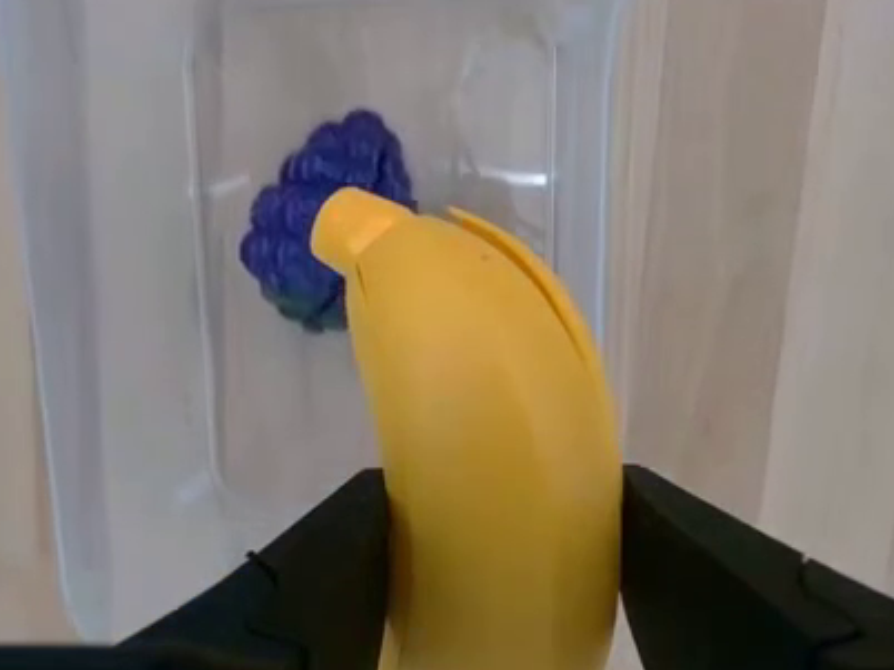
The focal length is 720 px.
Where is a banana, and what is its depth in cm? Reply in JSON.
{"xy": [474, 348], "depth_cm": 8.8}
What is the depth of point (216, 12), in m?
0.229
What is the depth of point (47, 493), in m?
0.265
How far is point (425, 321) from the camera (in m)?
0.090
